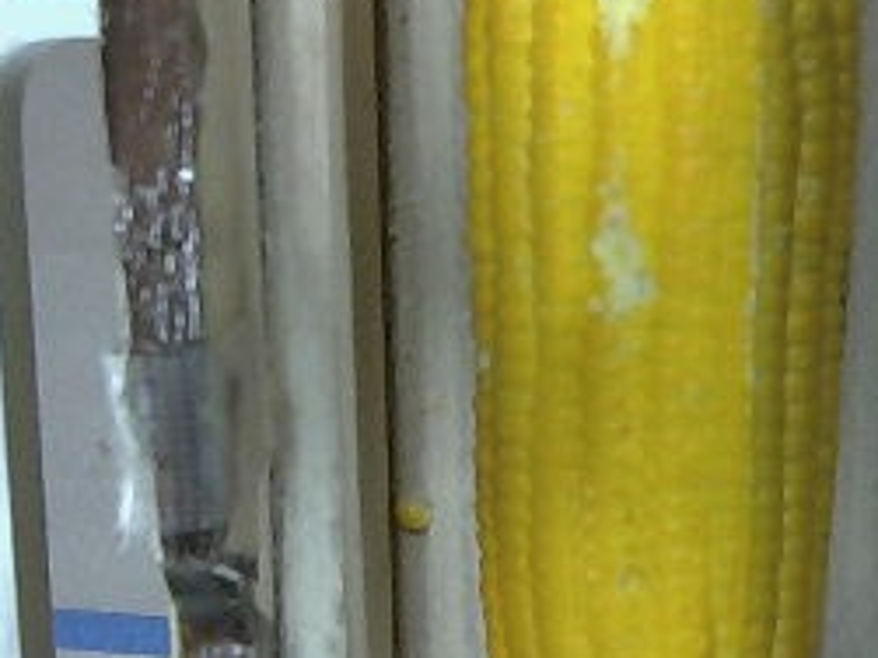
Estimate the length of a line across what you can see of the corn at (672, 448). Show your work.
Real size ≈ 4.6 cm
Endpoints: (477, 448), (834, 448)
Apparent size = 834 - 477 = 357 px
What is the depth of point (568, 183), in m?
0.195
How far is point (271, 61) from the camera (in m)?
0.199
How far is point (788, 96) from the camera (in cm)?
19.5
